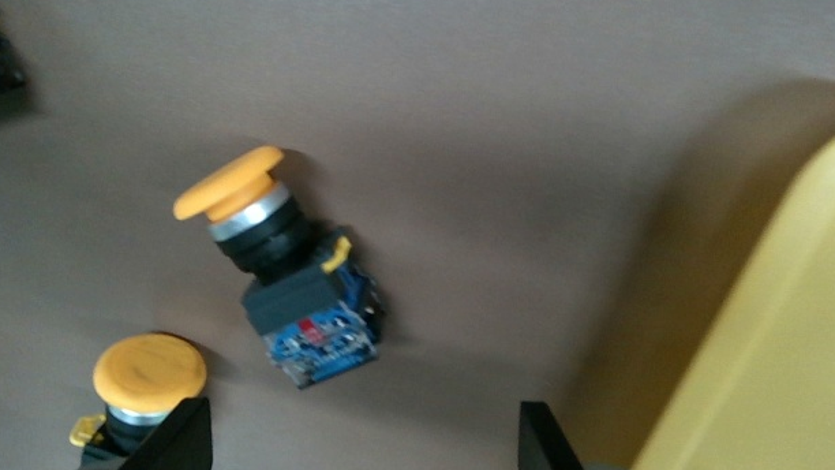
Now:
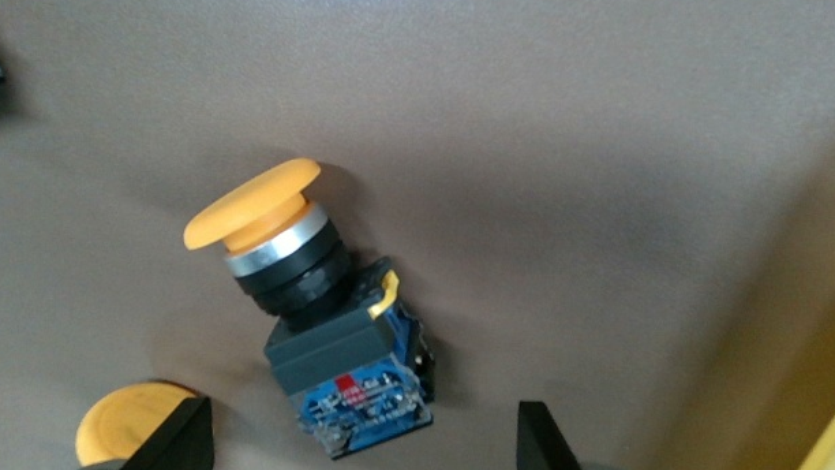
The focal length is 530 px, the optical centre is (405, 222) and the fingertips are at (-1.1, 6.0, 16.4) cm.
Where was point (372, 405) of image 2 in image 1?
[328, 344]
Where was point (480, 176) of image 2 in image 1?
[423, 159]
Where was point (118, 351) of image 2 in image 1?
[124, 308]
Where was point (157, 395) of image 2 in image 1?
[158, 343]
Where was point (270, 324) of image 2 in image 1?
[245, 279]
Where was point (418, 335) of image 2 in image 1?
[369, 290]
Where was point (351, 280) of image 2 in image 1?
[310, 244]
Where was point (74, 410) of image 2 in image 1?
[90, 359]
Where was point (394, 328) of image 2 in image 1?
[346, 283]
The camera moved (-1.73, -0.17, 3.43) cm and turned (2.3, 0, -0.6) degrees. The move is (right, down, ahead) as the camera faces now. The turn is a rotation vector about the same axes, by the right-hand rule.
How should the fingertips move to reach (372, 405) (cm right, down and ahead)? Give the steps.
Same point in image 1: (328, 344)
Lens distortion: small
Corrected for the turn = (328, 344) rotated by (-2.3, 0, 0.6) degrees = (326, 366)
Parallax in x = 326 − 372 = -46 px
Pixels from centre = 326 − 405 = -79 px
Depth = (focal length × move right − pixels from centre × move ahead) / parallax = (530 × (-1.73) − (-79) × 3.43) / (-46) = (-916.9 − (-270.97)) / (-46) = -645.93 / (-46) = 14.0 cm
Right of the camera = (x − centre x) × depth / focal length = (372 − 405) × 14.0 / 530 = -0.9 cm
Down from the camera = (y − centre y) × depth / focal length = (405 − 222) × 14.0 / 530 = 4.8 cm
From the fingertips = (right, down, depth) − fingertips = (-0.9, 4.8, 14.0) − (-1.1, 6.0, 16.4) = (0.2, -1.2, -2.4) cm
Is that point where the fingertips would close? maybe
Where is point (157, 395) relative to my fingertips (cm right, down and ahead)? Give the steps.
Same point in image 1: (158, 343)
Lens distortion: small
Corrected for the turn = (158, 343) rotated by (-2.3, 0, 0.6) degrees = (154, 363)
Parallax in y = 363 − 395 = -32 px
Pixels from centre = 363 − 222 = 141 px
Depth = (focal length × move down − pixels from centre × move ahead) / parallax = (530 × (-0.17) − 141 × 3.43) / (-32) = (-90.1 − 483.63) / (-32) = -573.73 / (-32) = 17.9 cm
Right of the camera = (x − centre x) × depth / focal length = (157 − 405) × 17.9 / 530 = -8.4 cm
Down from the camera = (y − centre y) × depth / focal length = (395 − 222) × 17.9 / 530 = 5.8 cm
From the fingertips = (right, down, depth) − fingertips = (-8.4, 5.8, 17.9) − (-1.1, 6.0, 16.4) = (-7.3, -0.2, 1.5) cm
Is that point where the fingertips would close? no
